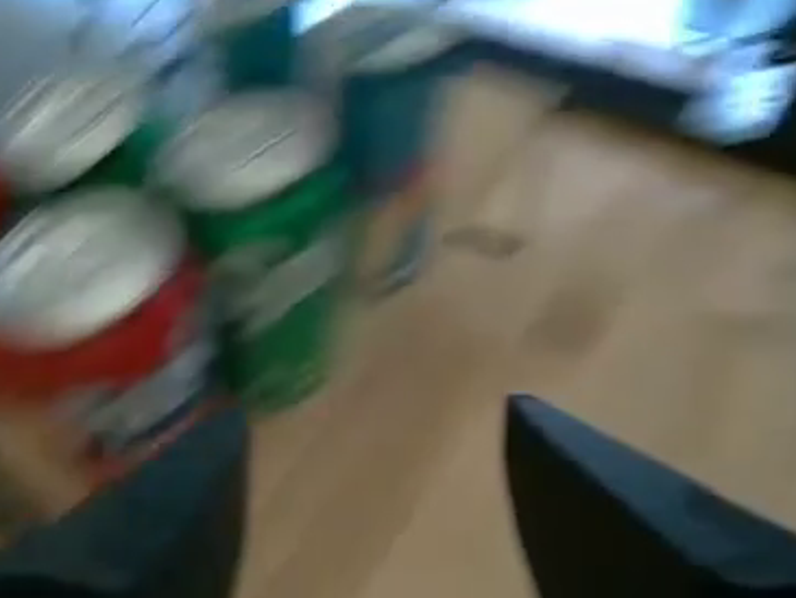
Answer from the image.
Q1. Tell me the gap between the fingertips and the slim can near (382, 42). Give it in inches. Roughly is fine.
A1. 8 inches

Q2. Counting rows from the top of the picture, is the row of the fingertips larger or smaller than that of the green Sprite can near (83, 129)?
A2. larger

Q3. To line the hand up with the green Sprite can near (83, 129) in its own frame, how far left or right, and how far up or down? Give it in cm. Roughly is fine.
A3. left: 9 centimeters, then up: 3 centimeters

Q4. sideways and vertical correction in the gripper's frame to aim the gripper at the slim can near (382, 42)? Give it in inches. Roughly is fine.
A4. right: 1 inch, then up: 2 inches

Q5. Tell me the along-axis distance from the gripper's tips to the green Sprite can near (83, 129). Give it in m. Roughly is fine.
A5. 0.16 meters

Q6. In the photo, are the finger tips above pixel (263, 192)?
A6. no

